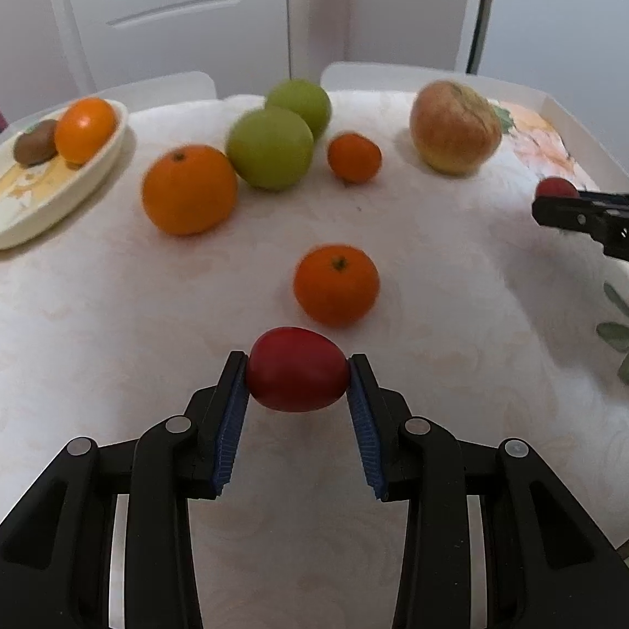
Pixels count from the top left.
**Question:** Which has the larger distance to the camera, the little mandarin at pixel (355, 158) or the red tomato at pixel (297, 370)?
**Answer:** The little mandarin

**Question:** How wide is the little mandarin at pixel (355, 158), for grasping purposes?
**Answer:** 4cm

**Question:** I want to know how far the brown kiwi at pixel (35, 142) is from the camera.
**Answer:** 23cm

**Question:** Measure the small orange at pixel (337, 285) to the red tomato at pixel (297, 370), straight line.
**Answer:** 5cm

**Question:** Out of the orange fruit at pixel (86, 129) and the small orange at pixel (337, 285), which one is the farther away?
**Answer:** The orange fruit

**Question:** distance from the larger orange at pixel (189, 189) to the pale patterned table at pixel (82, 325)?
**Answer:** 9cm

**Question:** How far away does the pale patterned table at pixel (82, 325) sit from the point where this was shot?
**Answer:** 15cm

